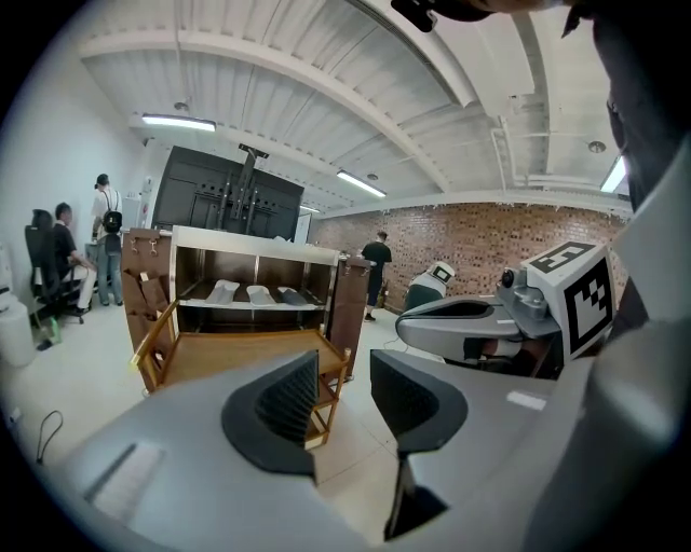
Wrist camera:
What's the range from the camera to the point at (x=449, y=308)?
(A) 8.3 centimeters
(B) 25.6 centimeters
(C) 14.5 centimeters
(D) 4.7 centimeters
(C) 14.5 centimeters
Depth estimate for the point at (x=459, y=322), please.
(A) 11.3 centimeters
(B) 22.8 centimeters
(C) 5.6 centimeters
(A) 11.3 centimeters
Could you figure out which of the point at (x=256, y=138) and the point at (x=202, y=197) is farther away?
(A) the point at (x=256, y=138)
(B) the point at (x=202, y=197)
(A) the point at (x=256, y=138)
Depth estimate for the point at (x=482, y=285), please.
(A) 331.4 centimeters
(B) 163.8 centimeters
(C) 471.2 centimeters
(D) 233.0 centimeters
(D) 233.0 centimeters
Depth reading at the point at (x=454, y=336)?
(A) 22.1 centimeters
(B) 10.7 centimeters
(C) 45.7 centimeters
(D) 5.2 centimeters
(B) 10.7 centimeters
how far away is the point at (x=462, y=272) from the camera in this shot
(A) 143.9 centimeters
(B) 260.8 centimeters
(B) 260.8 centimeters
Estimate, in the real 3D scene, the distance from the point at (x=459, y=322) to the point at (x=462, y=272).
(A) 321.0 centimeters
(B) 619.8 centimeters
(A) 321.0 centimeters
